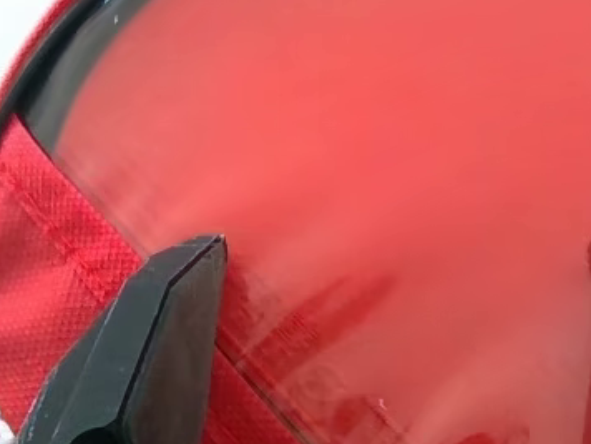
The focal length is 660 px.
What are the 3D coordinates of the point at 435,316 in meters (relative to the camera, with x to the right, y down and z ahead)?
(0.028, 0.019, 0.128)

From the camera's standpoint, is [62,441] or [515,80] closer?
[62,441]

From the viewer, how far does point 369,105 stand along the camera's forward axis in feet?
0.472

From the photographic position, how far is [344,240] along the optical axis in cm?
13.3

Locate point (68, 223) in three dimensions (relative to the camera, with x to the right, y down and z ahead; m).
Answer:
(-0.044, 0.000, 0.131)

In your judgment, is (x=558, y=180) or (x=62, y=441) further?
(x=558, y=180)

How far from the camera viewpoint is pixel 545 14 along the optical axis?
0.479 ft

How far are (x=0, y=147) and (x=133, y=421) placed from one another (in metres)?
0.082

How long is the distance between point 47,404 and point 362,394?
0.064 meters

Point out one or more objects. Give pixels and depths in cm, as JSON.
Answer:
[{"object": "ping-pong paddle", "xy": [452, 138], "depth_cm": 14.0}]

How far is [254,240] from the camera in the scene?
0.135 meters

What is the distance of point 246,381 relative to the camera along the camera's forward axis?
125mm

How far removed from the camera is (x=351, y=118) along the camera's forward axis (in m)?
0.143

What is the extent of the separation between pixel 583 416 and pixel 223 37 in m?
0.110

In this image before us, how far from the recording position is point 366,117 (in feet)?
0.469

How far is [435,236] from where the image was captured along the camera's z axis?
13.3 centimetres

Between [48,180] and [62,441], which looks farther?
[48,180]

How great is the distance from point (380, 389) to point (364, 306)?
0.054ft
